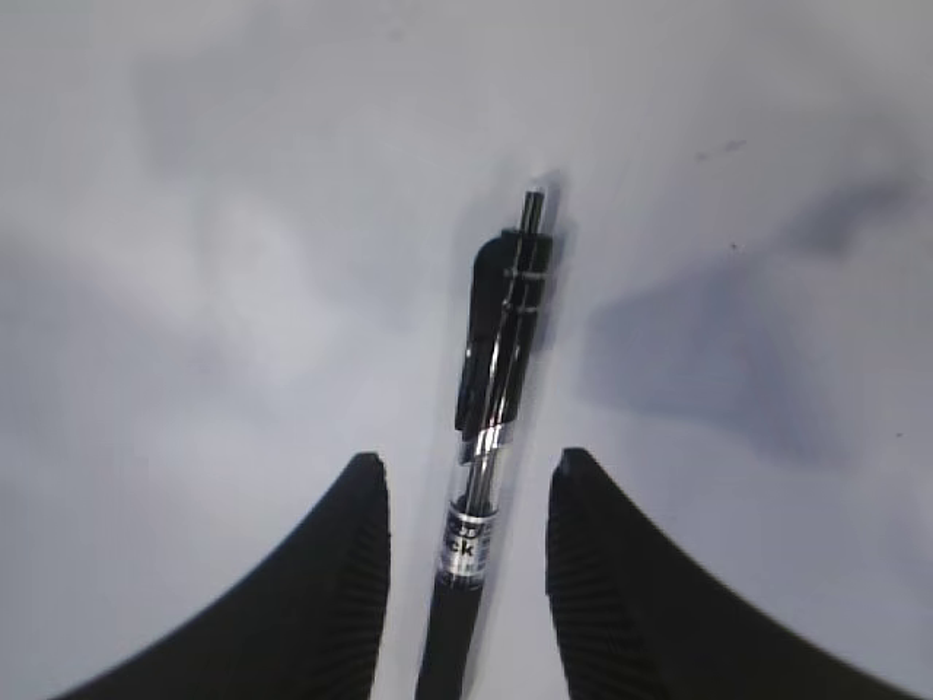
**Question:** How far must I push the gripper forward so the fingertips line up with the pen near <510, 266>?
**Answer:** Approximately 4.2 cm.

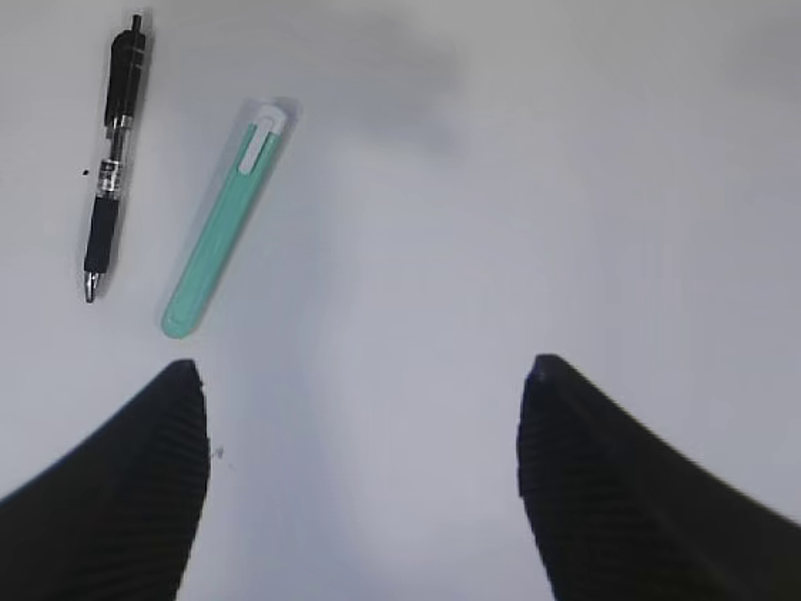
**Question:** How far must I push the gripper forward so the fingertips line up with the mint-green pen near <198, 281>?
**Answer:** Approximately 21.3 cm.

